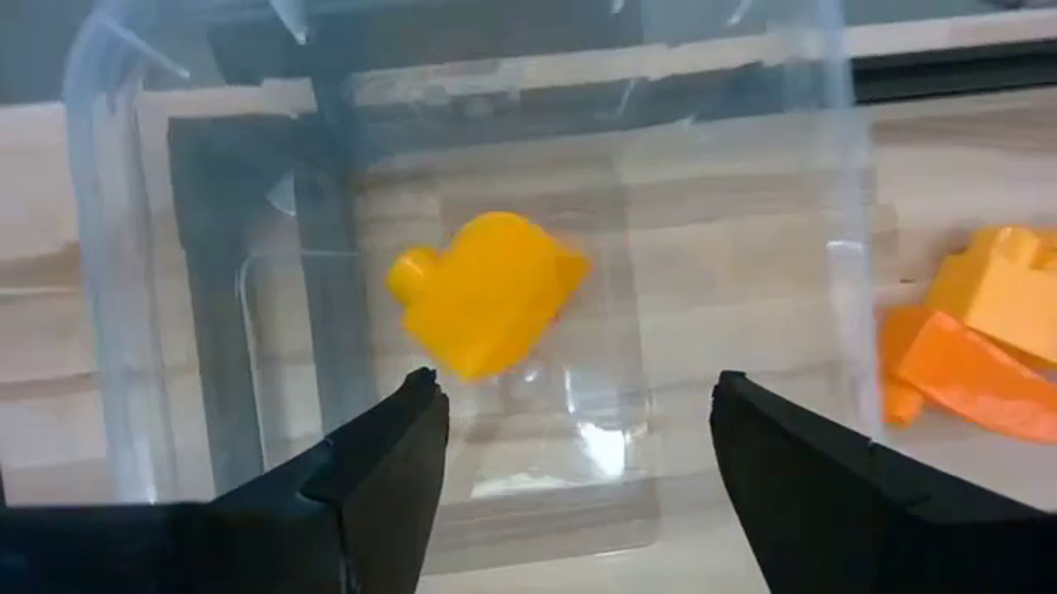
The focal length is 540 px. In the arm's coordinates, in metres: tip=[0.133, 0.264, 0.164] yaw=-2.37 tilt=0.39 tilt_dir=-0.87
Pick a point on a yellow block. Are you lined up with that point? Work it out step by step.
Yellow block: at (488, 296)
Spot straight below the gripper: (544, 352)
Offset right in the image: about -0.027 m
Offset up in the image: about 0.026 m
Image right, in the arm's axes = (cos(yaw), sin(yaw)) = (cos(-2.37), sin(-2.37)) = (-0.717, -0.697)
Image up, in the arm's axes = (-sin(yaw), cos(yaw)) = (0.697, -0.717)
Move = offset right * image right + offset up * image up = -0.027 * (-0.717, -0.697) + 0.026 * (0.697, -0.717) = (0.037, 0.000) m
Goal = tip + move = (0.133, 0.264) + (0.037, 0.000) = (0.170, 0.264) m
Length of the move = sqrt(0.037^2 + 0.000^2) = 0.037 m
Lined up (within 0.02 m)? 0.037 >= 0.02, so no
